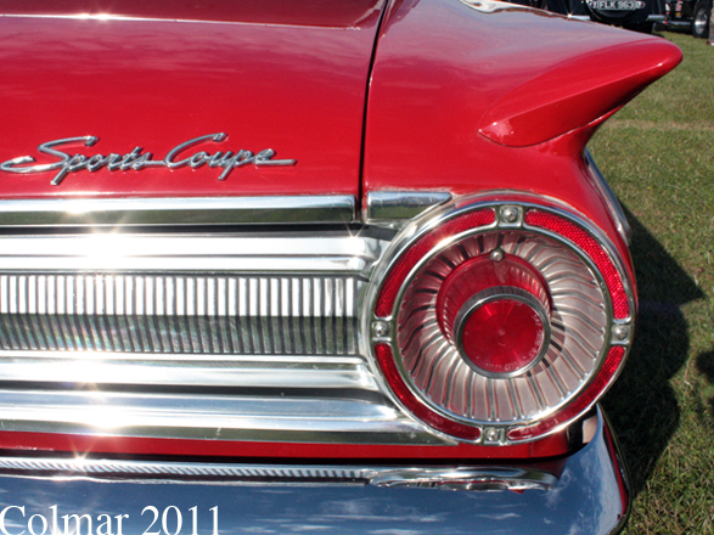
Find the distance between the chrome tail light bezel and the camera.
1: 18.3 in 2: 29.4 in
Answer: 2
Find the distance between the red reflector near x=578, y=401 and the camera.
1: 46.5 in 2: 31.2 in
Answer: 2
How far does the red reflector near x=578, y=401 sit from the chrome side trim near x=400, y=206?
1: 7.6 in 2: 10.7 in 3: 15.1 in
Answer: 1
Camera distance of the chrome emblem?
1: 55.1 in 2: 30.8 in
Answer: 2
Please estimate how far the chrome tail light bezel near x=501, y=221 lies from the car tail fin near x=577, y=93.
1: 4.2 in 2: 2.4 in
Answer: 1
